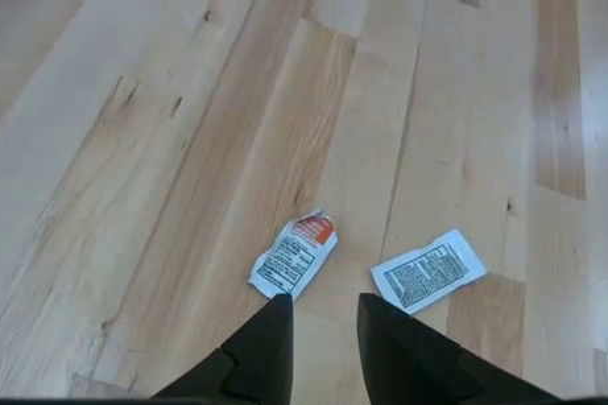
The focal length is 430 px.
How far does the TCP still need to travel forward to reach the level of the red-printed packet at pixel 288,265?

10.7 cm.

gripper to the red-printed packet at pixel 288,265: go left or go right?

Left.

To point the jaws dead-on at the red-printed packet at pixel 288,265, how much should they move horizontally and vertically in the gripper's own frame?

Left: 1.1 cm, down: 3.2 cm.

